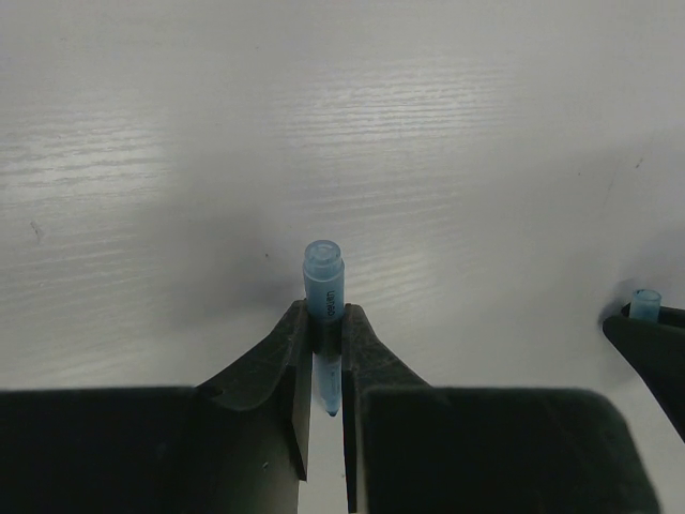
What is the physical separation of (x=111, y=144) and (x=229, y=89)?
0.133 ft

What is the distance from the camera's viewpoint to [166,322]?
153 mm

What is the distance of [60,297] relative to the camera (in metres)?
0.139

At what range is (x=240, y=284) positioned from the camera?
157mm

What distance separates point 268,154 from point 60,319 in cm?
9.0

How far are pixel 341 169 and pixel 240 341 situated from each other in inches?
3.03

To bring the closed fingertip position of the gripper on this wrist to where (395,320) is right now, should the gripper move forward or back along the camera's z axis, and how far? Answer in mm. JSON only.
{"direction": "forward", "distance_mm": 35}

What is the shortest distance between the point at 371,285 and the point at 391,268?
1.1 centimetres

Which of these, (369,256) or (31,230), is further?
(369,256)

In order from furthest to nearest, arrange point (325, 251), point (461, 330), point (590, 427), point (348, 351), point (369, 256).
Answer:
point (461, 330) → point (369, 256) → point (325, 251) → point (348, 351) → point (590, 427)

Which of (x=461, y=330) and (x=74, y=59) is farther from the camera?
(x=461, y=330)

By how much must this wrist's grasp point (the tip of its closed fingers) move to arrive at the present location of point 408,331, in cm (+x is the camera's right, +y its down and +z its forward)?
(3.4, 1.4, 3.9)

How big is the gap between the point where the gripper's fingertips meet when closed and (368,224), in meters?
0.038

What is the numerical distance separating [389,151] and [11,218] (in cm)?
12.7

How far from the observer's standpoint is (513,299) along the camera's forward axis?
20.2 centimetres

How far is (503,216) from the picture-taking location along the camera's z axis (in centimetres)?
18.4

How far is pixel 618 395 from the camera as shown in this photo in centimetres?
25.3

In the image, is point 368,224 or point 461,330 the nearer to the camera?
point 368,224

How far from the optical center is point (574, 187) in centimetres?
19.1

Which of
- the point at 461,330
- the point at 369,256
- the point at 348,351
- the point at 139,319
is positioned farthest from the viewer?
the point at 461,330

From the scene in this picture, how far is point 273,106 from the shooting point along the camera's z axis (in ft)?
0.462

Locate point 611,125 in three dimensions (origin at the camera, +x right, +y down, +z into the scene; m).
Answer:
(0.120, -0.062, 0.187)

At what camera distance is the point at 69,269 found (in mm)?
137

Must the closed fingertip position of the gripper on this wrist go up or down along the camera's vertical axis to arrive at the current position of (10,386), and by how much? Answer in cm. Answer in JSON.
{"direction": "down", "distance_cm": 2.6}

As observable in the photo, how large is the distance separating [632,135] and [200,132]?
0.189 m

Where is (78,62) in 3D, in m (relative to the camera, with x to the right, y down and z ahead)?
(-0.078, -0.058, 0.121)

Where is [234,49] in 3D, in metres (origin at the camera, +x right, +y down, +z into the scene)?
(-0.035, -0.068, 0.132)
